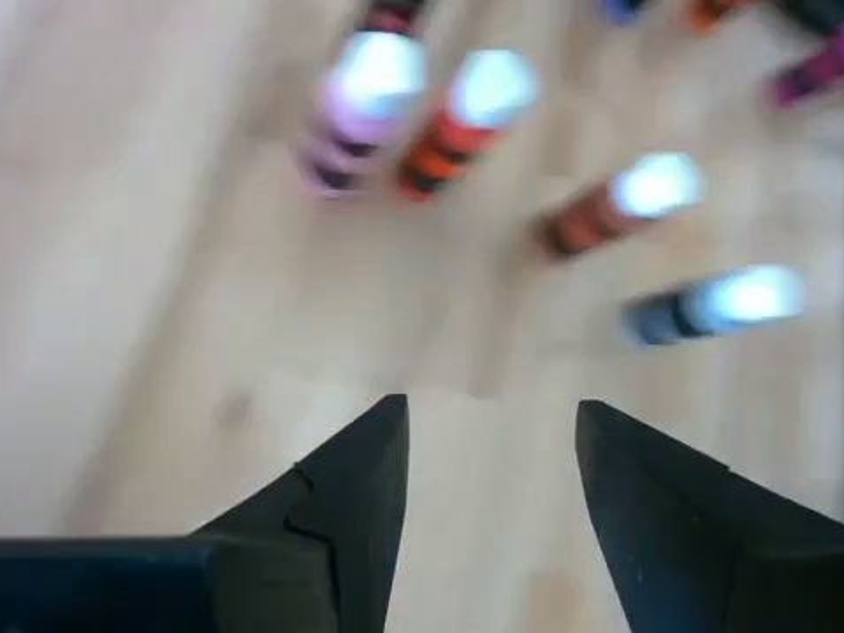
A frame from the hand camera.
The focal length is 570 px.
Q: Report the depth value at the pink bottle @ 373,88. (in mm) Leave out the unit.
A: 217
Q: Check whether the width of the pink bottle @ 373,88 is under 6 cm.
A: yes
